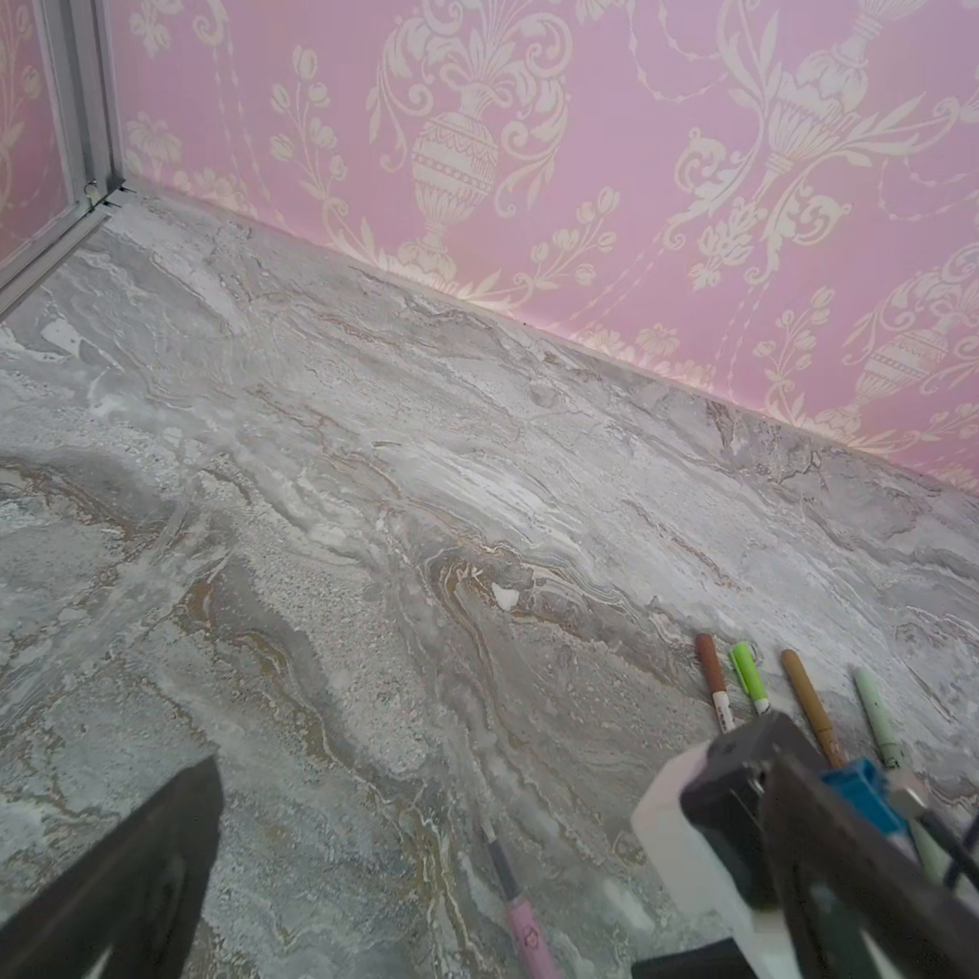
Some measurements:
### Left of the end effector or right of it, where's the tan-brown pen at (809, 700)? Use a full sentence.
The tan-brown pen at (809, 700) is positioned to the gripper's right.

### sideways + vertical offset from gripper axis to the pink pen at (522, 918)
Round it. Use a full sentence.
To center the pink pen at (522, 918) on the tool axis, the gripper moves 2 cm right and 23 cm down.

### How far is the pink pen at (522, 918) in front of your fingers, counting only the gripper's forward direction? Round it. Use a full sentence.
Measured along the approach axis, the fingertips are short of the pink pen at (522, 918) by 9 cm.

